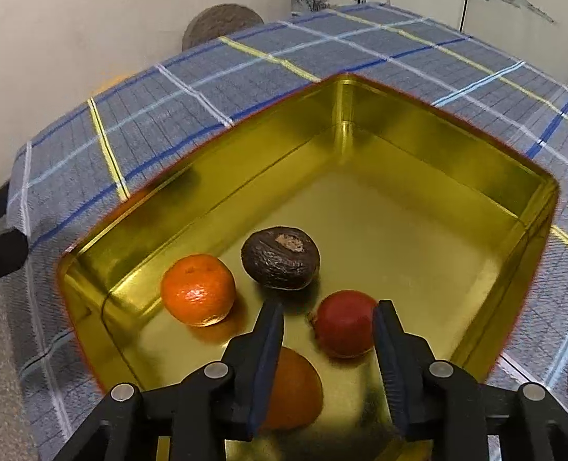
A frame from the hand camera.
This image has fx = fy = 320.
The spot at column 393, row 160 has a depth from the camera of 22.1 centimeters.
When the spot at column 366, row 228 and the spot at column 533, row 69 are compared by camera distance, the farther is the spot at column 533, row 69.
The camera sees the spot at column 304, row 420 at a depth of 11.4 centimeters.
From the look of it, the spot at column 347, row 269 is 17.5 centimeters from the camera.
As the crow flies, the spot at column 366, row 228 to the spot at column 323, row 223 is 2.7 centimeters.
The spot at column 304, row 420 and the spot at column 393, row 160 are 18.4 centimeters apart.
The image puts the spot at column 323, row 223 at a depth of 19.5 centimeters.
